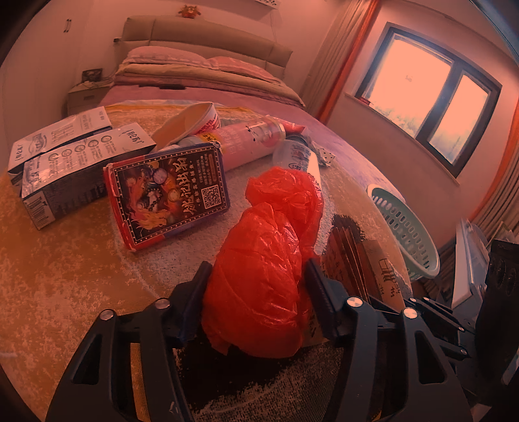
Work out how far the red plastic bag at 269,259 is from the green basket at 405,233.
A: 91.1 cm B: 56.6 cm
B

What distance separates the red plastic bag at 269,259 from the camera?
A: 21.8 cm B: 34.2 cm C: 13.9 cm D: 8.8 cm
D

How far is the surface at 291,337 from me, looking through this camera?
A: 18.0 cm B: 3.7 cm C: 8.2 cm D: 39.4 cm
C

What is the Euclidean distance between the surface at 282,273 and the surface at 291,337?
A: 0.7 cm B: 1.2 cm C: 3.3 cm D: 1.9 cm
C

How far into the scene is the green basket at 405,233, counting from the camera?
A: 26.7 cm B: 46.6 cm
B

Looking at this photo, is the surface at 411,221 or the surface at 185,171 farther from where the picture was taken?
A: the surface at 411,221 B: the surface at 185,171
A

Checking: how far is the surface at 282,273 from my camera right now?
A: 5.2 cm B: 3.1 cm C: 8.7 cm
C

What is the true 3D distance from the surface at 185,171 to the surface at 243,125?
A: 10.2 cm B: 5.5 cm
A

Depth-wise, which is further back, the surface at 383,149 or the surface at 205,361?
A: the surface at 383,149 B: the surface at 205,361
A

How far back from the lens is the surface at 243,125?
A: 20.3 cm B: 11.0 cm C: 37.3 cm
A

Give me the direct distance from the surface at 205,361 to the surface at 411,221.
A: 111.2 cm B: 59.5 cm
B

